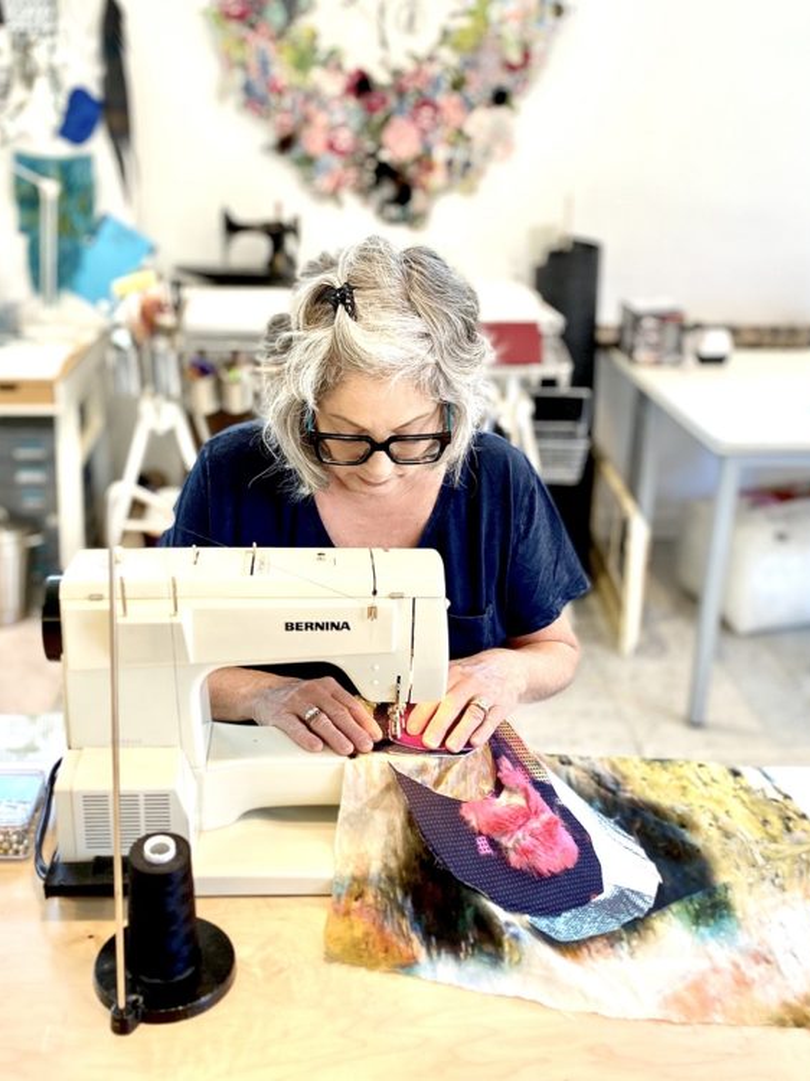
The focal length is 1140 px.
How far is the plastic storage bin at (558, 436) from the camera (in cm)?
327.3
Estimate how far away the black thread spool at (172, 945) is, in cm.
97.8
